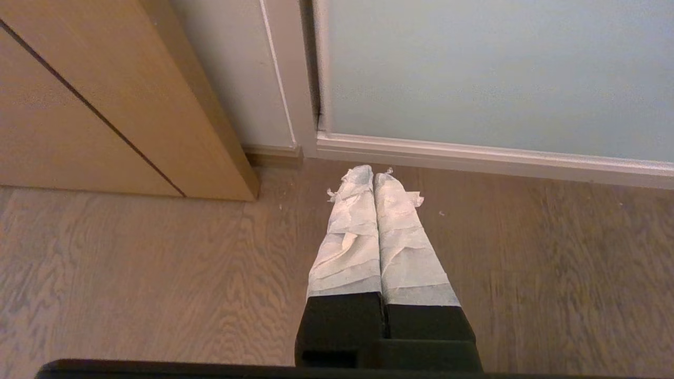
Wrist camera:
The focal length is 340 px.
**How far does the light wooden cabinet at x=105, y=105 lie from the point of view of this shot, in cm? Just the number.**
45.9

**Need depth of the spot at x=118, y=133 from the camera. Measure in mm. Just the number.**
524

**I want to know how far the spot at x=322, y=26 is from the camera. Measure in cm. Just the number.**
48.8

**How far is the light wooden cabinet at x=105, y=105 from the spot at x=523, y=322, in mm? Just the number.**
805

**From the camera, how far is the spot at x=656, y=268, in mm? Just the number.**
711

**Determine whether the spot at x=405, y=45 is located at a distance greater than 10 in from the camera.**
Yes

